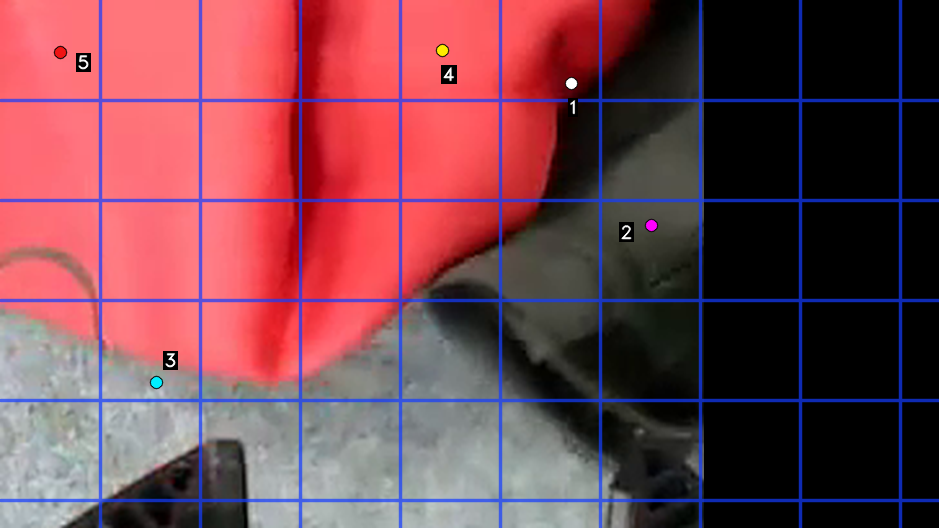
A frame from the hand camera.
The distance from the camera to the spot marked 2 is 7.0 inches.
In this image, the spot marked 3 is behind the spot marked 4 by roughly 2.6 inches.
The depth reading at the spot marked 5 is 7.1 inches.
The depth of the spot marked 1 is 7.5 inches.
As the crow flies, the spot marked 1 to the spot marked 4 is 1.3 inches.
